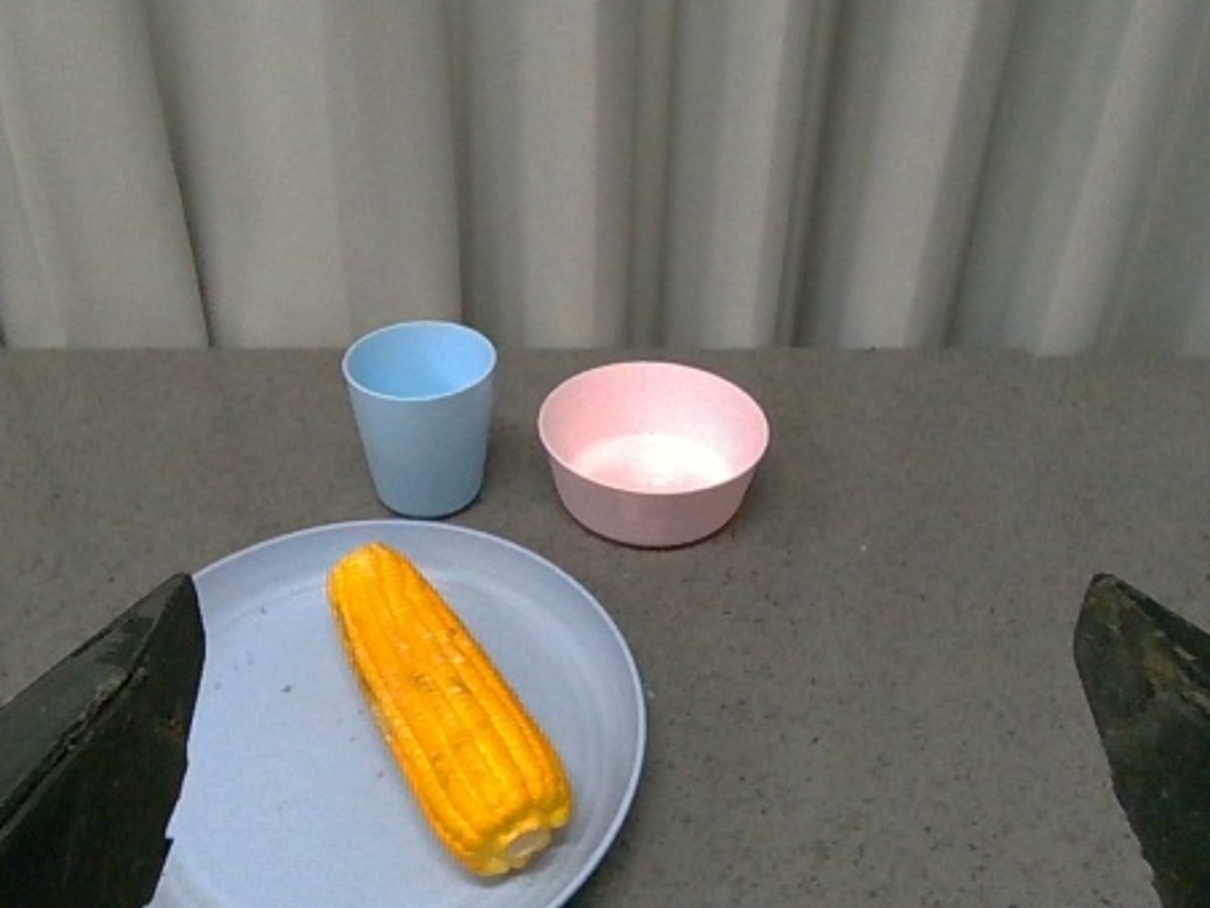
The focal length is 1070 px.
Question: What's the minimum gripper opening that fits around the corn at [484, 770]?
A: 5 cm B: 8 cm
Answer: A

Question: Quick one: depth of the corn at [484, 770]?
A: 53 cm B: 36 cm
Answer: B

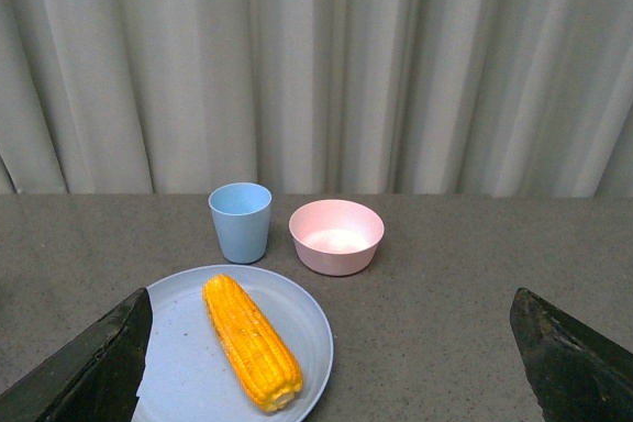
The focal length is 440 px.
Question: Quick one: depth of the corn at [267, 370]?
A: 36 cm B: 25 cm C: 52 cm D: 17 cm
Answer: A

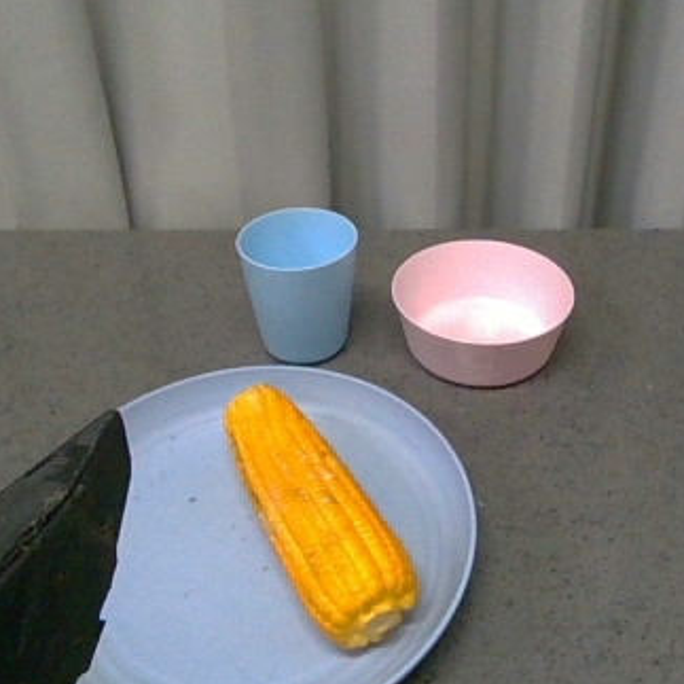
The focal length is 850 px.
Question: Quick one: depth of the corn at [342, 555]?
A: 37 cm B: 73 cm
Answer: A

